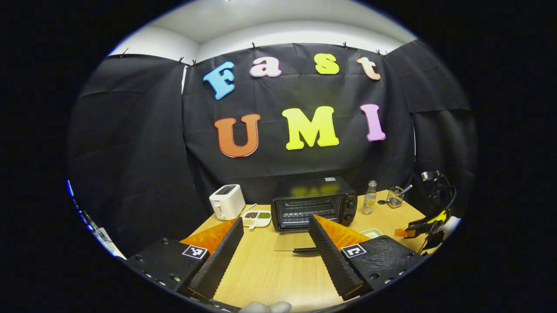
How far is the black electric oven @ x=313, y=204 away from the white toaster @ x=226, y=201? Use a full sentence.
The black electric oven @ x=313, y=204 and the white toaster @ x=226, y=201 sit about 40.1 centimeters from each other.
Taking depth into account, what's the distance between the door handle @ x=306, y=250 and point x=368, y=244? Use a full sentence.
Between the door handle @ x=306, y=250 and point x=368, y=244, the distance is 38.7 centimeters.
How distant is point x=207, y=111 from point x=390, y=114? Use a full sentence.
The actual distance between point x=390, y=114 and point x=207, y=111 is close to 130.9 centimeters.
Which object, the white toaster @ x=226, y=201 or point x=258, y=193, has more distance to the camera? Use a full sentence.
Of the white toaster @ x=226, y=201 and point x=258, y=193, the one sitting further away is point x=258, y=193.
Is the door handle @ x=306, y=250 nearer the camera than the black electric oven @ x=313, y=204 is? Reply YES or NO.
YES.
